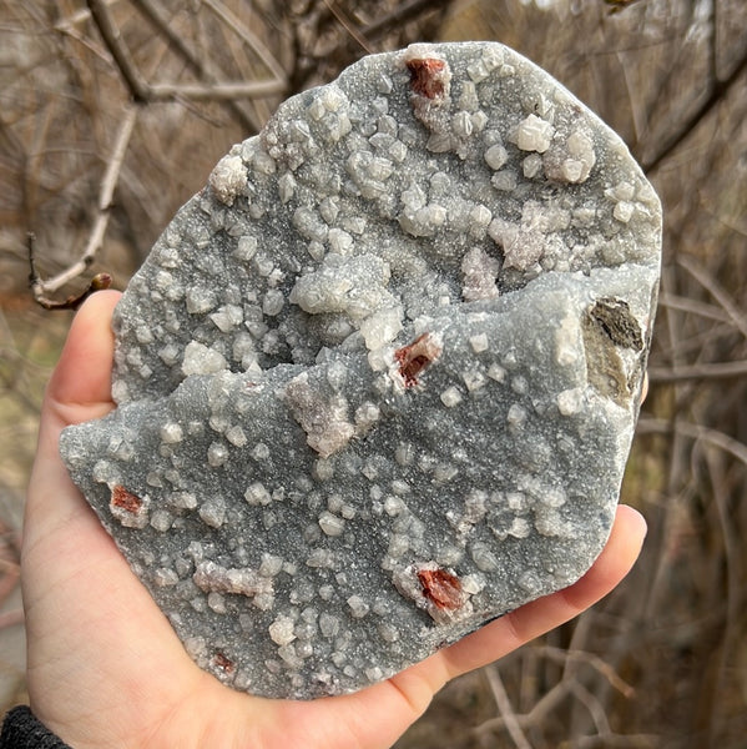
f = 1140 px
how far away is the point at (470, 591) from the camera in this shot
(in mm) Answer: 249
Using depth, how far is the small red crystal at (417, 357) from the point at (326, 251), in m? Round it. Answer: 0.03
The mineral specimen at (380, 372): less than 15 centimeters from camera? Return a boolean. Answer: False
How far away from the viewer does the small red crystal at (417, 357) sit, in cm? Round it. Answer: 24
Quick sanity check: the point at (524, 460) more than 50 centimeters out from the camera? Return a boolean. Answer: False
